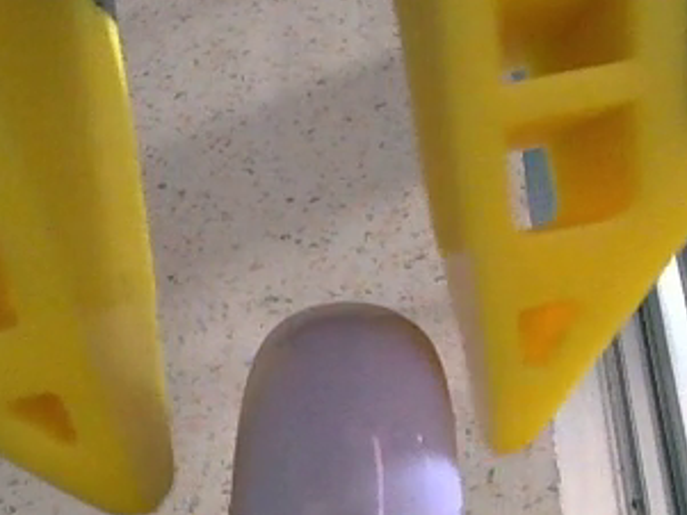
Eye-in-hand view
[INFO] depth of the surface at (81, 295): 0.076 m
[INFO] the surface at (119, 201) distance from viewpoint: 0.097 m
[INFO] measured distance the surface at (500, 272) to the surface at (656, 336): 0.267 m
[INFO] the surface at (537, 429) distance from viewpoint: 0.080 m
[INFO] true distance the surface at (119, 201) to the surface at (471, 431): 0.233 m
